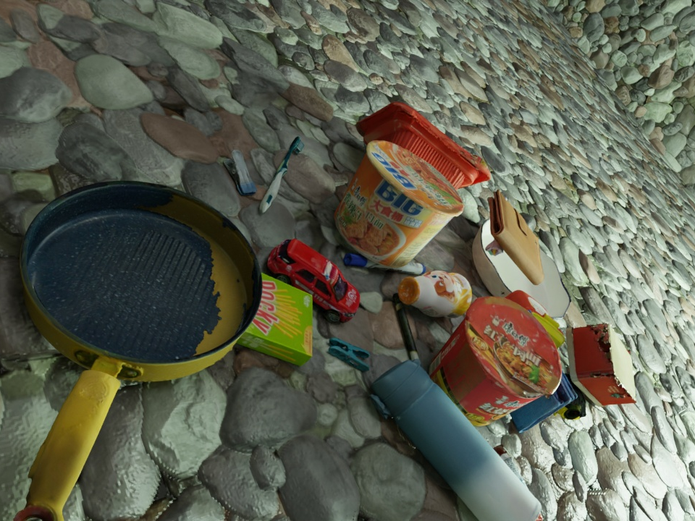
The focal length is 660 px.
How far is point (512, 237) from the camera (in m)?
1.04
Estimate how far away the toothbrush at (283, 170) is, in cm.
86.4
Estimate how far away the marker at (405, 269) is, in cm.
89.3
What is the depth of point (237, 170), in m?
0.79
